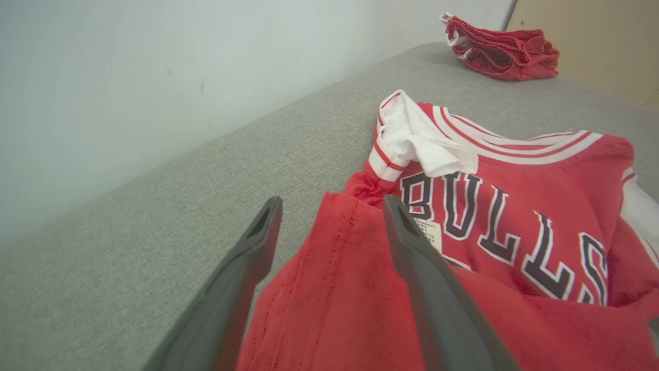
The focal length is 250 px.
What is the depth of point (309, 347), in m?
0.11
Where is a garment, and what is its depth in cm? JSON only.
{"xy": [511, 55], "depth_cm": 33.0}
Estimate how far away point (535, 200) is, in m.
0.18
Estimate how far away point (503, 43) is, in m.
0.33
